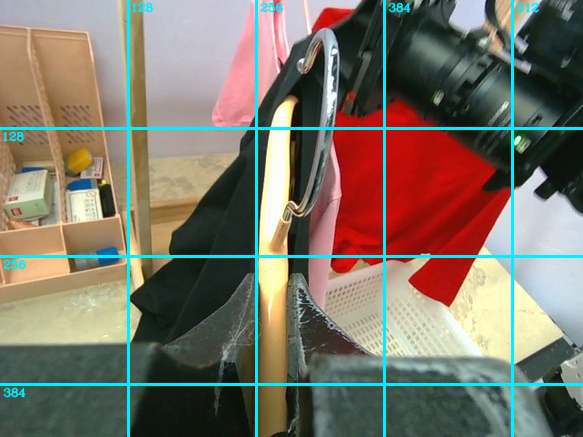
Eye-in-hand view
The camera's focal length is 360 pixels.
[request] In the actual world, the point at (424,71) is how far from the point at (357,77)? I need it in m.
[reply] 0.045
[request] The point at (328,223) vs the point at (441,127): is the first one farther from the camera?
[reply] Yes.
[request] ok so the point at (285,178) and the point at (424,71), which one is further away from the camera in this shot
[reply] point at (424,71)
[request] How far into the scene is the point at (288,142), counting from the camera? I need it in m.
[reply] 0.186
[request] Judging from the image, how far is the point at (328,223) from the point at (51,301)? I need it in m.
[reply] 0.479
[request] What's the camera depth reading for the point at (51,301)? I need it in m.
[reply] 0.544
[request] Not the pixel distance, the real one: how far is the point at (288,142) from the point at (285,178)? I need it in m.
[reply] 0.030
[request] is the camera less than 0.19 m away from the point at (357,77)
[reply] No.
